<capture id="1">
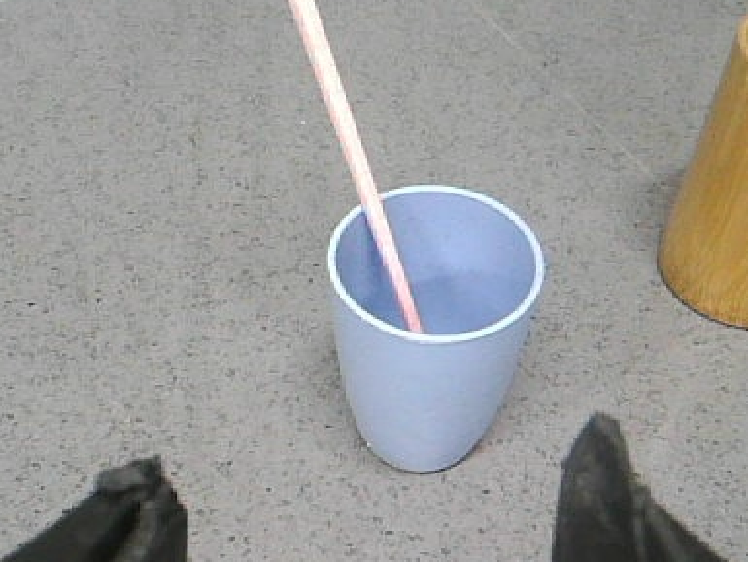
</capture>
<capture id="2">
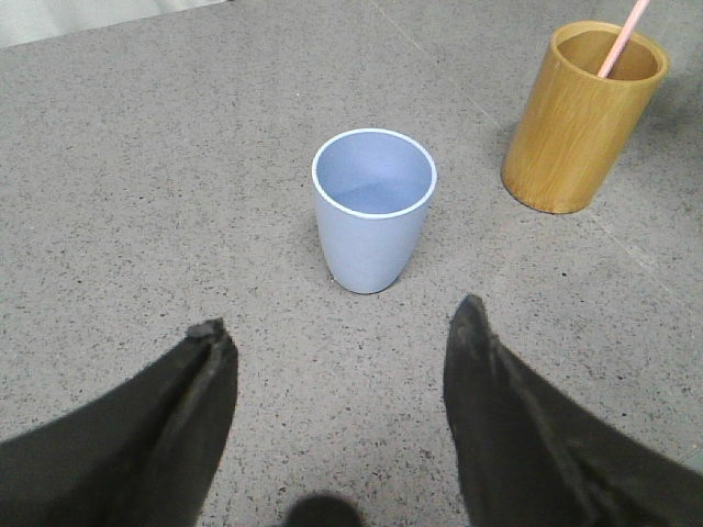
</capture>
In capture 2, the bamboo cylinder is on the right.
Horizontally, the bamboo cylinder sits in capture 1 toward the right.
